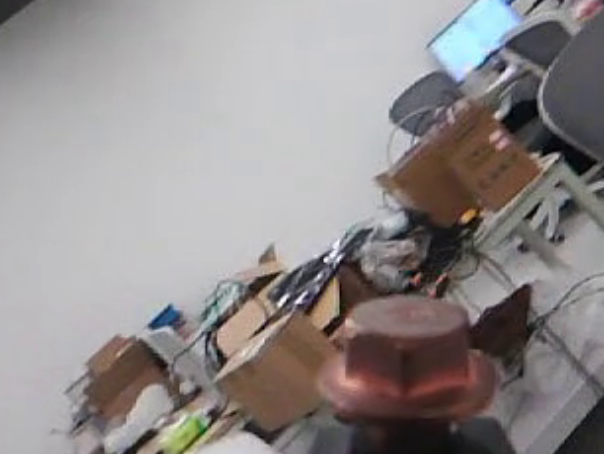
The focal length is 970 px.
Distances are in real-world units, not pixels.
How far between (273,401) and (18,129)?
1.758m

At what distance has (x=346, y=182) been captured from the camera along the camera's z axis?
11.718ft

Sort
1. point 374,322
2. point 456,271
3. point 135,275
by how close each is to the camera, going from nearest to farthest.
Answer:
point 374,322
point 456,271
point 135,275

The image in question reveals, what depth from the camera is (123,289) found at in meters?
3.369

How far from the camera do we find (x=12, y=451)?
3.218m

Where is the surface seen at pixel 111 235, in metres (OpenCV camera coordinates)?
(-0.641, 0.029, 3.380)

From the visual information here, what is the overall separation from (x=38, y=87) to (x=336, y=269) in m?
1.612

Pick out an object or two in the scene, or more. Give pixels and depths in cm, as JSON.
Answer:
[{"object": "bolt", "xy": [405, 358], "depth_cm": 9.9}]

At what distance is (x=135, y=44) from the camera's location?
3.468 meters

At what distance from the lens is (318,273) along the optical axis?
233.7 centimetres

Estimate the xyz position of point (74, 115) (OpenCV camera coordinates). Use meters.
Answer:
(-0.771, -0.382, 3.399)

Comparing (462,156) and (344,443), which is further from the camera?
(462,156)

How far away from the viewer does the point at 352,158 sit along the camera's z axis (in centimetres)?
358.9

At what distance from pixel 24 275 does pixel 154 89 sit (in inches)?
30.17

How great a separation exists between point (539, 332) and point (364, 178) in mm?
1281

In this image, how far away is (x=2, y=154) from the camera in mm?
3330

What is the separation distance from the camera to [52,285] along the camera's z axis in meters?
3.309

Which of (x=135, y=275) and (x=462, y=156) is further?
(x=135, y=275)
